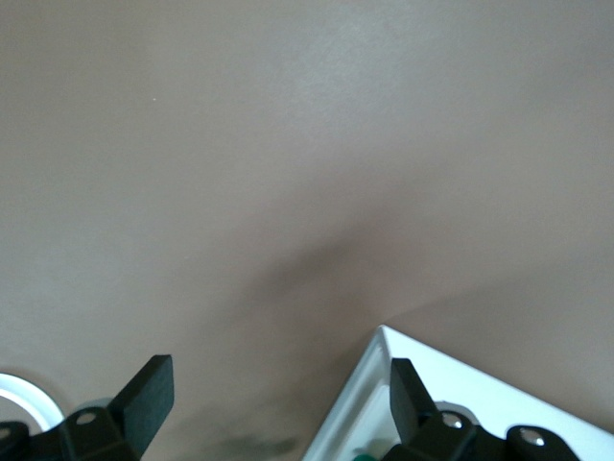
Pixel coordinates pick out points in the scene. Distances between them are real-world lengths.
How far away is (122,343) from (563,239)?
506 millimetres

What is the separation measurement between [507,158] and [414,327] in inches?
7.85

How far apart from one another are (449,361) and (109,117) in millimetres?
440

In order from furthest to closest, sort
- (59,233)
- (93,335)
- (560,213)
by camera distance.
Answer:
(93,335), (59,233), (560,213)

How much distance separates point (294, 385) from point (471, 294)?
0.754ft

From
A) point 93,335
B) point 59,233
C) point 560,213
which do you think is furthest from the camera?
point 93,335

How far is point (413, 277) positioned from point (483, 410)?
140 mm

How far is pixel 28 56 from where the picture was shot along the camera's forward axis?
1.196ft

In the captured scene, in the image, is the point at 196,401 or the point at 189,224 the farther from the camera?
the point at 196,401

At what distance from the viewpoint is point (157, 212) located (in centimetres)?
39.8

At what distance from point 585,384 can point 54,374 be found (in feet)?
2.087

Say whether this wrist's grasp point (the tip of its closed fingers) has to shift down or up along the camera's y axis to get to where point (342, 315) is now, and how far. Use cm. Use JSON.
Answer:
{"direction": "down", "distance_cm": 3.3}

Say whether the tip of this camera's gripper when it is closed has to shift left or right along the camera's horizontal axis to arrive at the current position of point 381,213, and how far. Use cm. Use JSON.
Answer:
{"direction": "right", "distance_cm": 8.5}

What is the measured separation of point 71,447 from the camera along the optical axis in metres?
0.095

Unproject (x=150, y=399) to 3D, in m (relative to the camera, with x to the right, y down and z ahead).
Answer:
(-0.055, 0.058, 0.128)

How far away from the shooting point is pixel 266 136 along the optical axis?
370 mm

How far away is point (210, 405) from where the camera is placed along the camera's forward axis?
1.504 ft

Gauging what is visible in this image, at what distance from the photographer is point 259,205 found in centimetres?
38.8

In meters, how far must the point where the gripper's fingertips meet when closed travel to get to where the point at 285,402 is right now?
0.322

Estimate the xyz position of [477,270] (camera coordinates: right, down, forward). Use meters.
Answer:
(0.178, 0.041, 0.391)

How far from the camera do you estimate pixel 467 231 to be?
38.1 cm

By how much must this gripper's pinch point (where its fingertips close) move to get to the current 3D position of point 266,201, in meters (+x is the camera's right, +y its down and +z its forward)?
(-0.034, -0.092, 0.223)

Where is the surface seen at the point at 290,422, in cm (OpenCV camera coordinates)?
(-2.4, 23.5, 45.7)

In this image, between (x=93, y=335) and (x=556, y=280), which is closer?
(x=556, y=280)

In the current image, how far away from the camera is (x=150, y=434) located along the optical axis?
0.416ft

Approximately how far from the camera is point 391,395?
14.4cm

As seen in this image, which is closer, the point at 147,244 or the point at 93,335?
the point at 147,244
